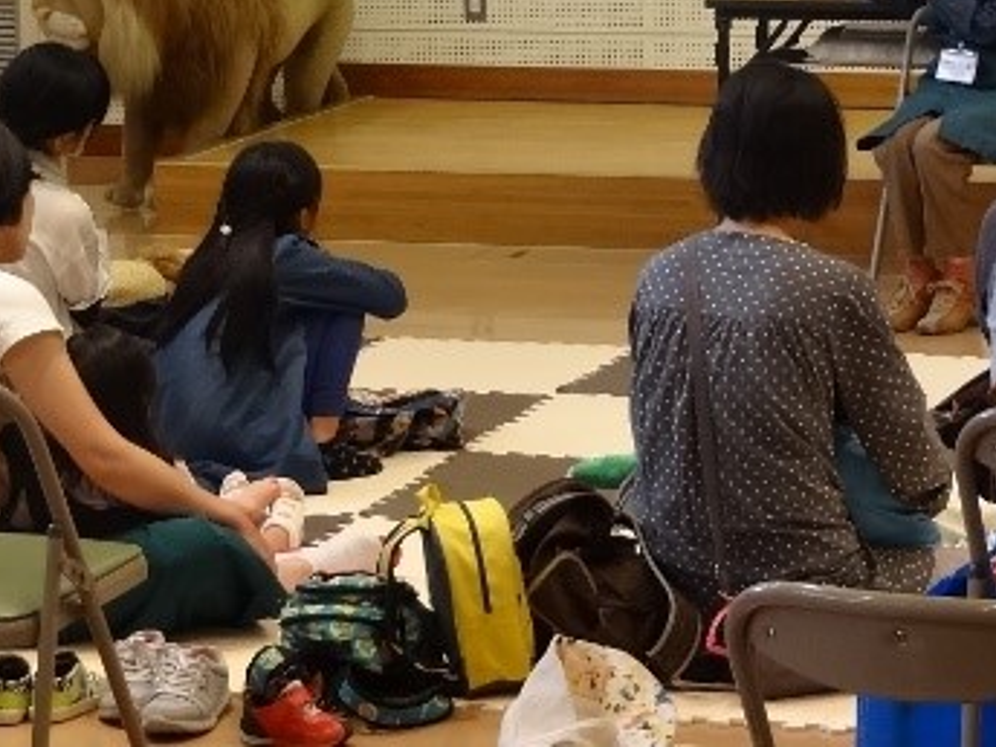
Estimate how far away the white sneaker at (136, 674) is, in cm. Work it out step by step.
Edges: (141, 632), (114, 721)
Actual span across the line of sight ≈ 12.8 cm
Span in pixels = √((141 − 114)² + (721 − 632)²) = 93 px
Focal length ≈ 3010 px
Distance from the camera = focal length × actual span / span in pixels = 3010 × 12.8 / 93 = 414.3 cm
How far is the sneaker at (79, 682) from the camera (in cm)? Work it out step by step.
Edges: (70, 650), (64, 722)
Actual span across the line of sight ≈ 9.9 cm
Span in pixels = √((70 − 64)² + (722 − 650)²) = 72 px
Distance from the camera = focal length × actual span / span in pixels = 3010 × 9.9 / 72 = 413.9 cm
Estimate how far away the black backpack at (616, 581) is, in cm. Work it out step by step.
Edges: (529, 493), (668, 685)
Actual span across the line of sight ≈ 32.1 cm
Span in pixels = √((668 − 529)² + (685 − 493)²) = 237 px
Distance from the camera = focal length × actual span / span in pixels = 3010 × 32.1 / 237 = 407.7 cm
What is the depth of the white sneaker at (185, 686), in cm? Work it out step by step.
Edges: (185, 645), (185, 739)
Actual span across the line of sight ≈ 12.6 cm
Span in pixels = 739 − 645 = 94 px
Distance from the camera = focal length × actual span / span in pixels = 3010 × 12.6 / 94 = 403.5 cm
